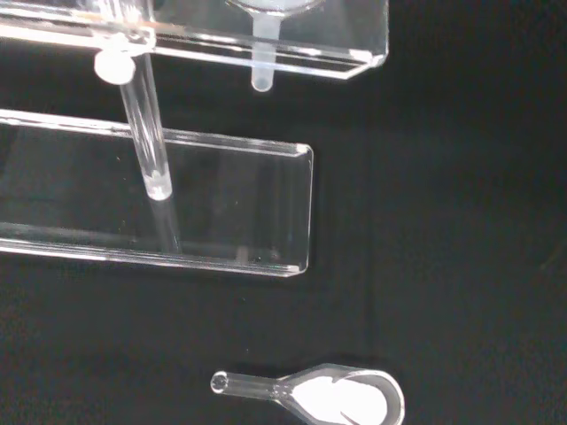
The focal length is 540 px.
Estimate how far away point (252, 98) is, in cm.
40.0
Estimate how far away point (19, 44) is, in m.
0.396
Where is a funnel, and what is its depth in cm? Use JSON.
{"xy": [325, 394], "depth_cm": 30.5}
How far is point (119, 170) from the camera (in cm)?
35.9
